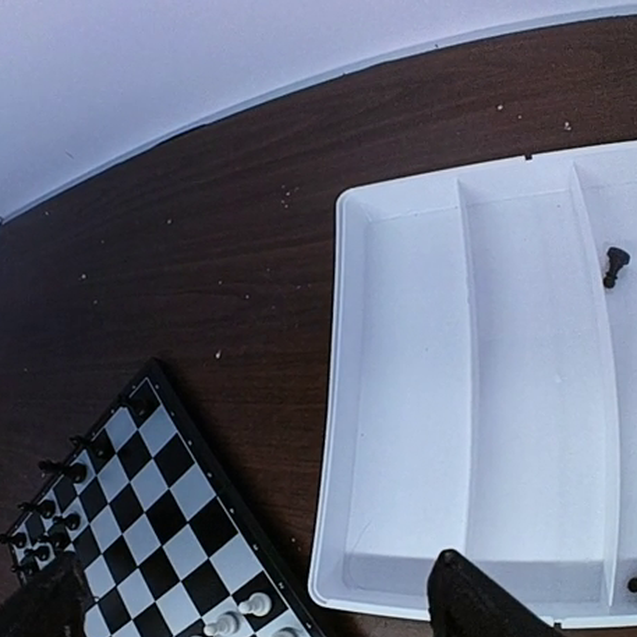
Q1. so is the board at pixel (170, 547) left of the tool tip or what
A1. yep

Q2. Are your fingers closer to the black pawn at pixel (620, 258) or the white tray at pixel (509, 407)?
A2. white tray

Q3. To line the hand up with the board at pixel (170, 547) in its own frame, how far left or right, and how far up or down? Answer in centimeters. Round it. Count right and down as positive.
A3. -6, 19

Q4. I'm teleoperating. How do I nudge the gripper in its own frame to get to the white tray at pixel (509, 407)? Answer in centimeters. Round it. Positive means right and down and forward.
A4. 15, 5, 15

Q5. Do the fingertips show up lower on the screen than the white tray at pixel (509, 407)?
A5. yep

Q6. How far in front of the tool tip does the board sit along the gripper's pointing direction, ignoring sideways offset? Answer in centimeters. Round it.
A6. 17

